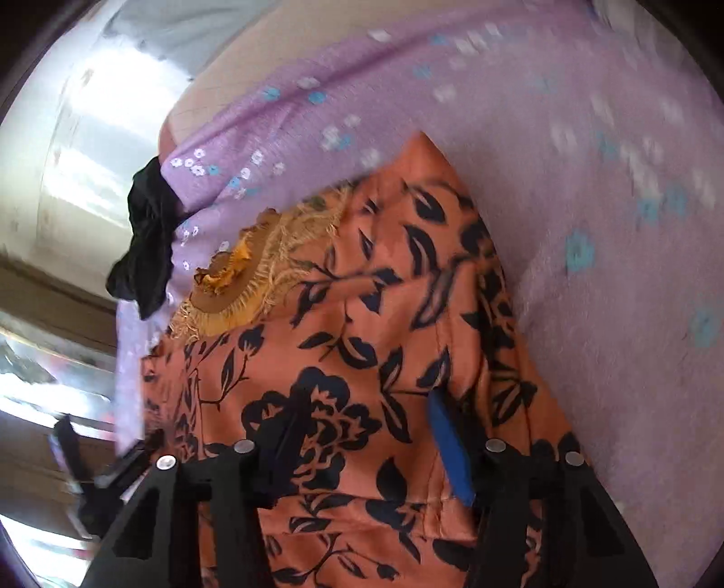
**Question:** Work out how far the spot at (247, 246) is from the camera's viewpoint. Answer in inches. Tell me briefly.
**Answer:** The distance from the camera to the spot at (247, 246) is 9.2 inches.

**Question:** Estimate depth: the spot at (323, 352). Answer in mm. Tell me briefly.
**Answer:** Relative to the camera, the spot at (323, 352) sits at a depth of 141 millimeters.

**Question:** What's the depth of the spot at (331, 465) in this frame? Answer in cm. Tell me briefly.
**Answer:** Relative to the camera, the spot at (331, 465) sits at a depth of 11.2 centimeters.

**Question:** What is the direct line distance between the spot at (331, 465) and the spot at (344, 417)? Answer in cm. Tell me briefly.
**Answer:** Straight-line distance, the spot at (331, 465) to the spot at (344, 417): 2.4 centimeters.

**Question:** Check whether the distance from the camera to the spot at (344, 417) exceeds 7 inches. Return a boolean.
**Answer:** False

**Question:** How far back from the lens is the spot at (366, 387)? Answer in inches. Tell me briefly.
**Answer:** Measured from the camera, the spot at (366, 387) is 4.9 inches away.

